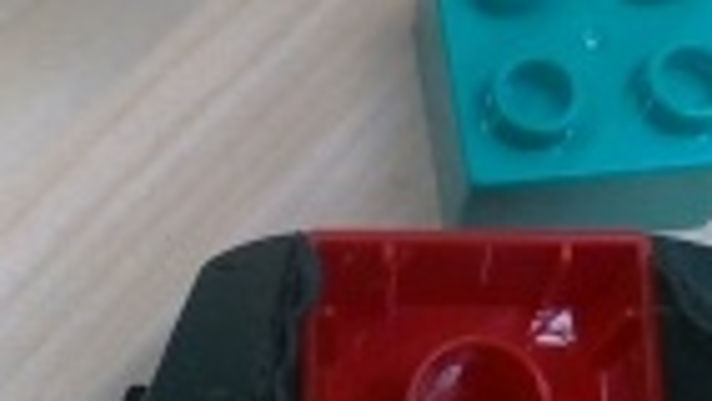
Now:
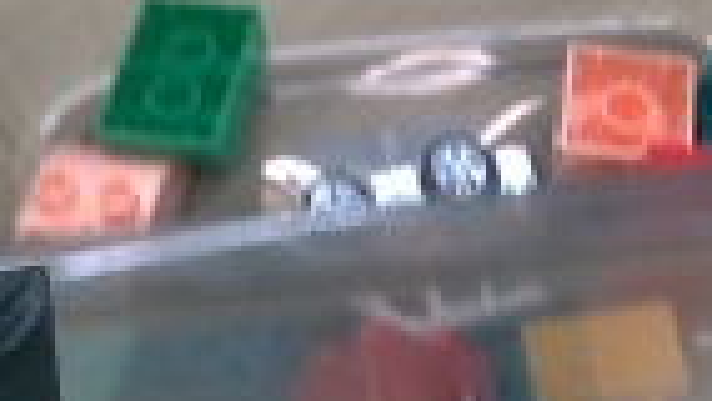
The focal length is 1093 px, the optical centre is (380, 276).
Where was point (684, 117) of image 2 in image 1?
out of view
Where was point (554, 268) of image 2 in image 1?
out of view
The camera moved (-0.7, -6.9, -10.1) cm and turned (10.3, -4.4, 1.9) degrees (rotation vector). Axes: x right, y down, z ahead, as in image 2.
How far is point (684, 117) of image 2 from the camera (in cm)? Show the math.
Same point in image 1: out of view, so can't triangulate
Depth by eye ≈ 26.7 cm
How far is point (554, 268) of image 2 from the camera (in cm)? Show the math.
Same point in image 1: out of view, so can't triangulate
Depth by eye ≈ 13.3 cm
